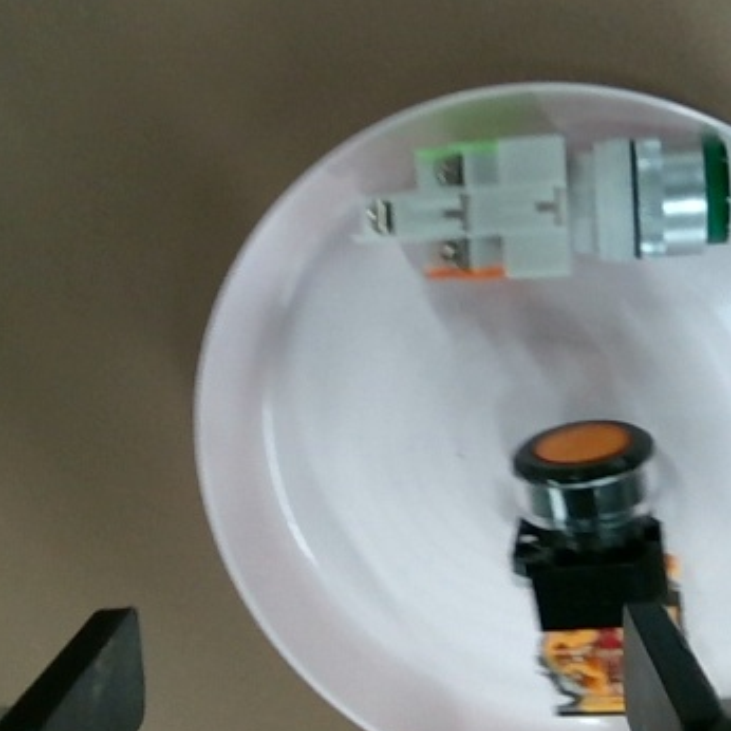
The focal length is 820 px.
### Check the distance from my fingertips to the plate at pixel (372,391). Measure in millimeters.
76

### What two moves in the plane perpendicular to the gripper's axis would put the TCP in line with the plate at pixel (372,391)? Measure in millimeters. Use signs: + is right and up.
-6, 33

